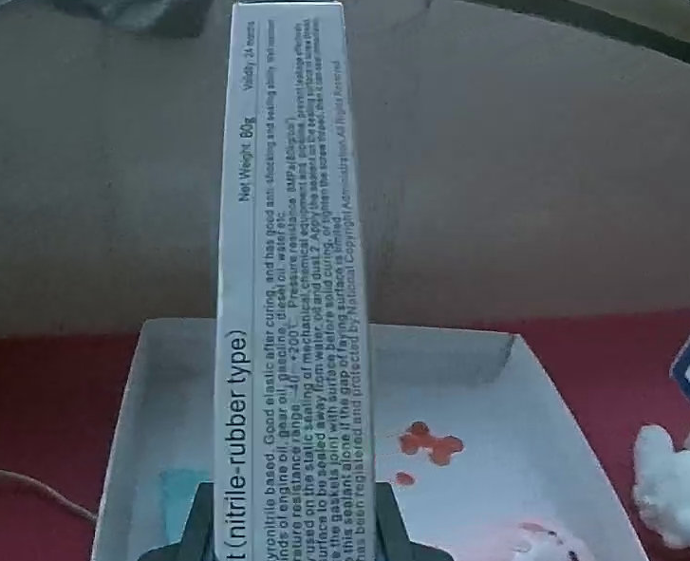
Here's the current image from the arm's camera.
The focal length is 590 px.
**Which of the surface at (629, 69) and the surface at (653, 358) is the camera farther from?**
surface at (653, 358)

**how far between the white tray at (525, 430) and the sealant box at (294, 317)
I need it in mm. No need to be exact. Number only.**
303

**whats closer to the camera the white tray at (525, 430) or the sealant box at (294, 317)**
sealant box

